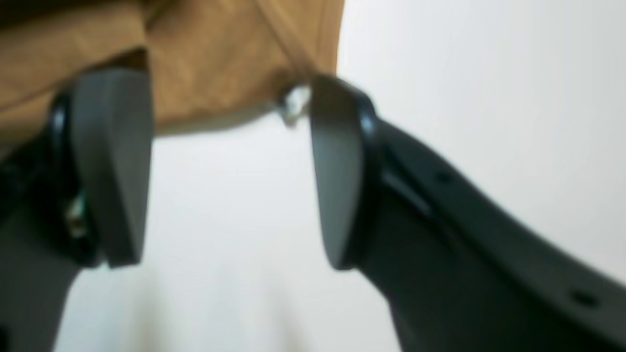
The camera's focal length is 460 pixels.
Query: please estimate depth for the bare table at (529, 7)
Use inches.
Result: 9
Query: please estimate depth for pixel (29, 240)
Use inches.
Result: 3
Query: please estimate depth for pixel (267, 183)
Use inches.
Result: 8
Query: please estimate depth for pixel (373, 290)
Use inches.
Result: 8
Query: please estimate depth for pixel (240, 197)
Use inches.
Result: 8
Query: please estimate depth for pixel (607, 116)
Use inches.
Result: 10
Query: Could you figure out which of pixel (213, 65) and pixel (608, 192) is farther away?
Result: pixel (608, 192)
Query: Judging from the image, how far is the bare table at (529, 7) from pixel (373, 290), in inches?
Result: 6
